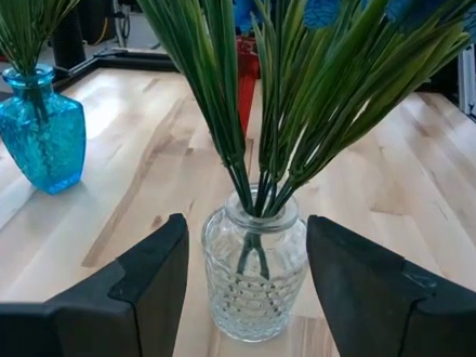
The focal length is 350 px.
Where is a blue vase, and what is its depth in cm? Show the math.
Position in the image: (39, 117)
Endpoints: (16, 72), (72, 184)
Size in the image = √((72 - 16)² + (184 - 72)²) = 125 px
Real size ≈ 12.7 cm
Distance = focal length × real size / size in the image = 350 × 12.7 / 125 = 35.6 cm
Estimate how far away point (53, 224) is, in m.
0.338
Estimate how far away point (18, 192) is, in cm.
38.1
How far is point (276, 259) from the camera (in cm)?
19.0
